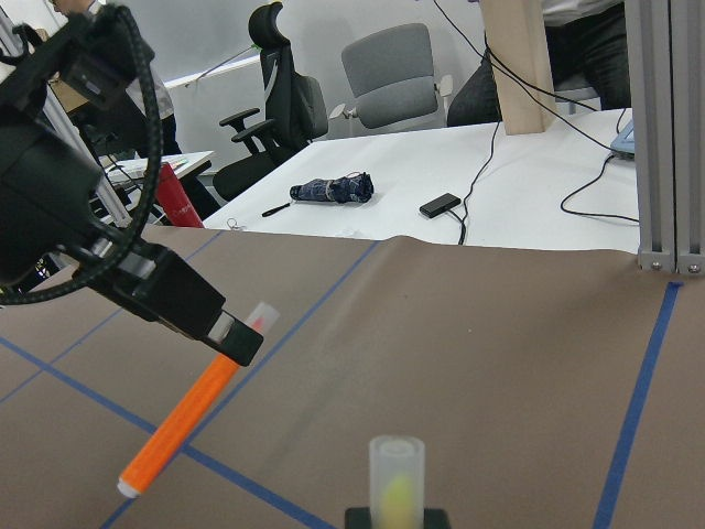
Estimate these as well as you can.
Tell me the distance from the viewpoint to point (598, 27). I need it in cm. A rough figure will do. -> Roughly 133cm.
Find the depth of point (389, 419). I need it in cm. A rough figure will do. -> Roughly 48cm.
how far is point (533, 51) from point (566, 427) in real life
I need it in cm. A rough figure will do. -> Roughly 92cm.
